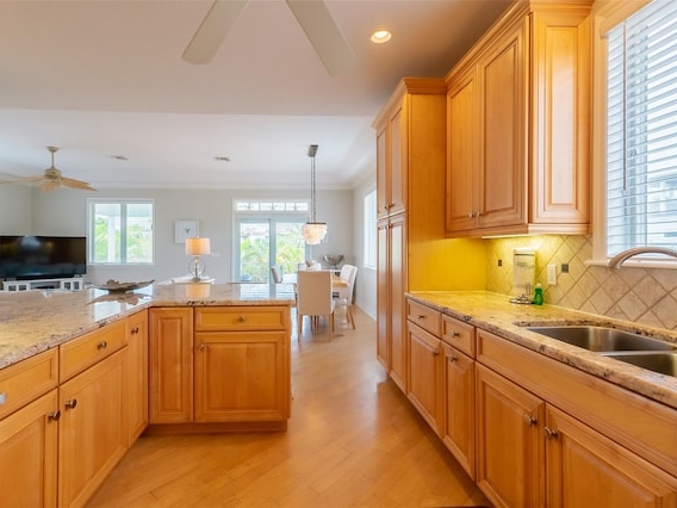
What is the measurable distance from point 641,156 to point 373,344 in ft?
11.0

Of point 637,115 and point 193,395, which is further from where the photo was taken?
point 193,395

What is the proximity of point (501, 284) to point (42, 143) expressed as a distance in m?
6.23

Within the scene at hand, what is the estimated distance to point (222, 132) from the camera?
471 centimetres

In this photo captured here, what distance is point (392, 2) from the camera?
6.22ft

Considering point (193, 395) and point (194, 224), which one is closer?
point (193, 395)

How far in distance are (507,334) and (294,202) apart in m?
6.48

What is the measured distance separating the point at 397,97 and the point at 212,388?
2374mm

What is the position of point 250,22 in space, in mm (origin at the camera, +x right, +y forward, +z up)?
(-501, 2008, 1323)

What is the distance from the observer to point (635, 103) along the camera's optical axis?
5.19 feet

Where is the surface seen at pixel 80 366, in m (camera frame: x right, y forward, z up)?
(-1.08, 1.46, -0.47)

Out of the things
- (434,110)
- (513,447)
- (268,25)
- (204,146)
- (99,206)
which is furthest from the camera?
(99,206)

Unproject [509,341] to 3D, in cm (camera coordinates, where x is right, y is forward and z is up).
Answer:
(69, 144, -35)

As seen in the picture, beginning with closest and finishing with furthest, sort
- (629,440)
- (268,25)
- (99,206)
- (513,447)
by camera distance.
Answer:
(629,440), (513,447), (268,25), (99,206)

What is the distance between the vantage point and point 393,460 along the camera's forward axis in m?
2.04

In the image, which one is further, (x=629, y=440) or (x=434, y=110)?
(x=434, y=110)

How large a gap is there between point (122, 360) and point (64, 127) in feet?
13.2

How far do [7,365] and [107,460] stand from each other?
903 mm

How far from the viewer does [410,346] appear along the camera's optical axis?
249cm

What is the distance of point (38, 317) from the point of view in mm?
1612

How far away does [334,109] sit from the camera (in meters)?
3.23

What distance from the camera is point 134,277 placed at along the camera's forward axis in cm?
729

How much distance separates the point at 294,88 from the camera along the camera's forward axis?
9.26 ft
